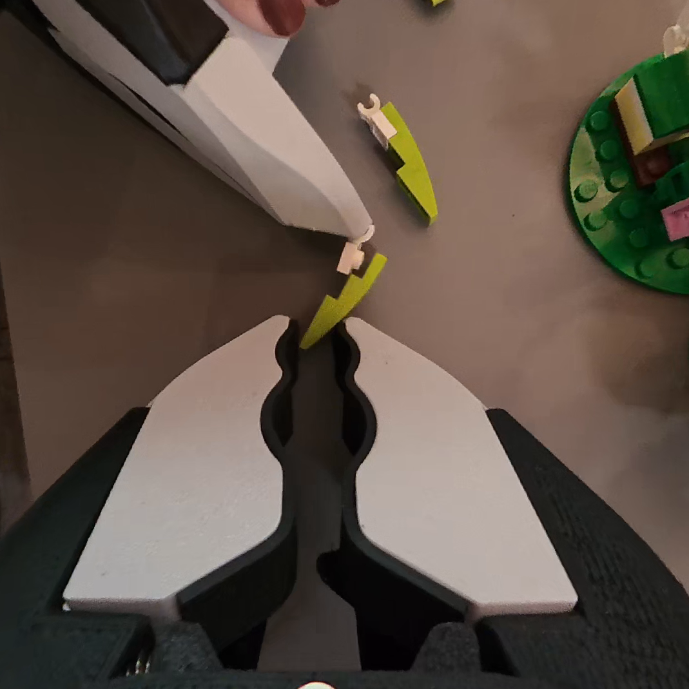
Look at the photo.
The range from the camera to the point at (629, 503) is 141 millimetres.
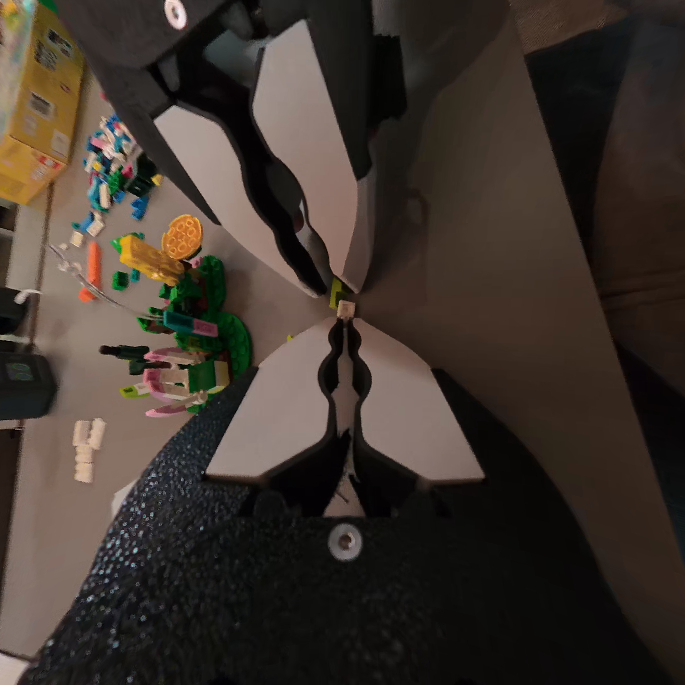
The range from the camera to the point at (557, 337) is 106 millimetres.
